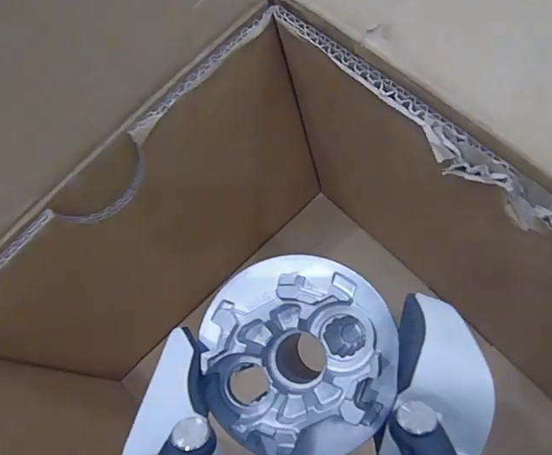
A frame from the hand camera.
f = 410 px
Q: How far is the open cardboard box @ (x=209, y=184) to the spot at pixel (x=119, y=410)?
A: about 17.1 centimetres
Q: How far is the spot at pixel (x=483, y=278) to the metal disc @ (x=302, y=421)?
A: about 15.3 centimetres
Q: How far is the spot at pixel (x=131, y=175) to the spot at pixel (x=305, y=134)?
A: about 11.9 centimetres
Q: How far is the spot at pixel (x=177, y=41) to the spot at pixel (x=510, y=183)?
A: about 15.8 centimetres
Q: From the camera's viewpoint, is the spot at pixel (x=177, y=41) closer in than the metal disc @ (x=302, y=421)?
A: no
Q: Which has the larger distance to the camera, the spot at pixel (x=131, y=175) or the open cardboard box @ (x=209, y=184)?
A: the open cardboard box @ (x=209, y=184)
